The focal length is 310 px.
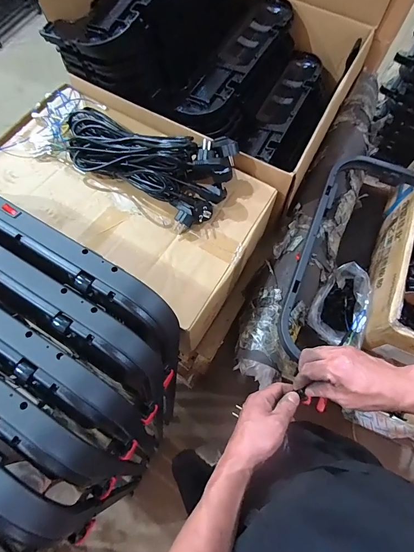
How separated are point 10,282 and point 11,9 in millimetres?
2477

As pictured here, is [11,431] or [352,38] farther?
[352,38]

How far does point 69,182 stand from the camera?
0.628 meters

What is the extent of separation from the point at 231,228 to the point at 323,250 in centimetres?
20.5

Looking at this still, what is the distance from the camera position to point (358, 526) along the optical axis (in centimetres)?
25.7

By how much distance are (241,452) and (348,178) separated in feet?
1.975

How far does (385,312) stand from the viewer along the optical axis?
0.621 meters

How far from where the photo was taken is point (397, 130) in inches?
59.08

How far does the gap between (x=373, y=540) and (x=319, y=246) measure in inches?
19.56

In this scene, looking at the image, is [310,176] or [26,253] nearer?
[26,253]

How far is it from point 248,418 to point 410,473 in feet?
3.903

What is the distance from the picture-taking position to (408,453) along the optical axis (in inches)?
48.70

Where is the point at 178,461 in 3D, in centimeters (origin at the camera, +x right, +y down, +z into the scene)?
(-8.4, 54.1, 91.8)

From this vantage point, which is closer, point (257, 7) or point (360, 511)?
point (360, 511)

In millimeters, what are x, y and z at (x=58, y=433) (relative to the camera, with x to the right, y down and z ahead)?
(-171, 181, 361)

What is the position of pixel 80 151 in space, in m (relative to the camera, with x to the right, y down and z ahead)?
(-0.253, -0.249, 0.625)

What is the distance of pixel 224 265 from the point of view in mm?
563

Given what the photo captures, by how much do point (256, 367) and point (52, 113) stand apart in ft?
2.183

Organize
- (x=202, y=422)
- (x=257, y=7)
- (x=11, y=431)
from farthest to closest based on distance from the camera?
1. (x=202, y=422)
2. (x=257, y=7)
3. (x=11, y=431)

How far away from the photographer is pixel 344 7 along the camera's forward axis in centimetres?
78.8

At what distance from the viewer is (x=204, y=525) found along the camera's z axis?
37.9 cm

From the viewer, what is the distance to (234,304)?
79.5cm

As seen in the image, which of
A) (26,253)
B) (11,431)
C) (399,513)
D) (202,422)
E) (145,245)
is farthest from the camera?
(202,422)
